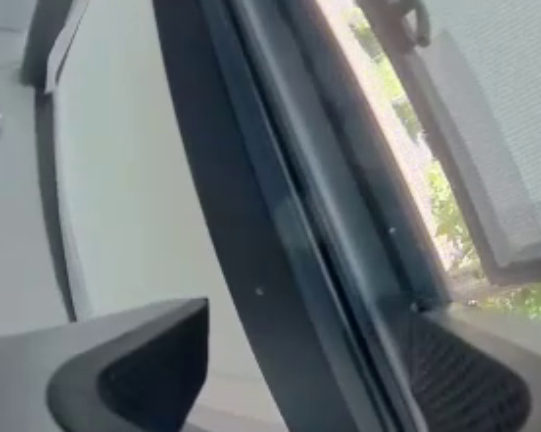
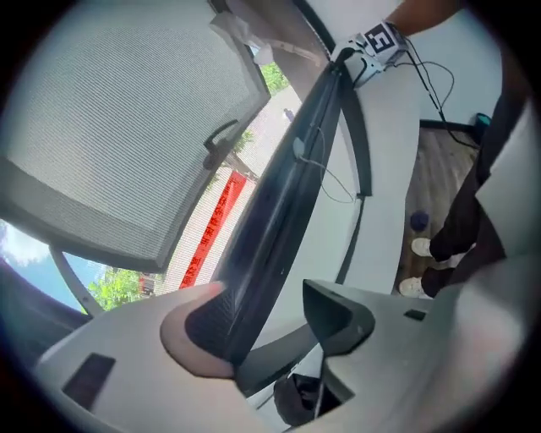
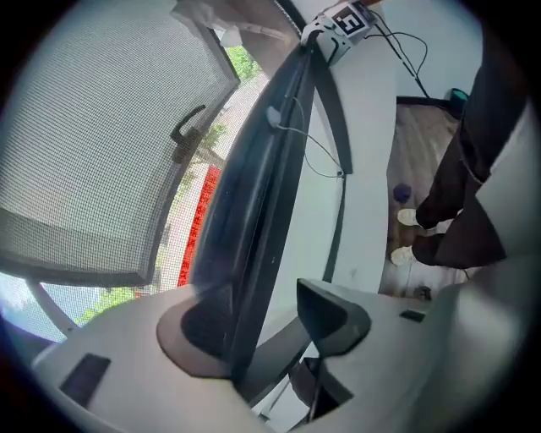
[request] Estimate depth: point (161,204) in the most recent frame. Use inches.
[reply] 10.8 in
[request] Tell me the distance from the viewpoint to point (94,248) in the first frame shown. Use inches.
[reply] 24.4 in
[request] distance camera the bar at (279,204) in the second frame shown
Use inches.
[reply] 6.1 in
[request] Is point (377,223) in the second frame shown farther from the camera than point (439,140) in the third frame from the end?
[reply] yes
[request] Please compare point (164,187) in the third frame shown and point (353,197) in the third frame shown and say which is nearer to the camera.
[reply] point (164,187) in the third frame shown
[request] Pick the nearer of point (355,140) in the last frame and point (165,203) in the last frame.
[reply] point (165,203) in the last frame
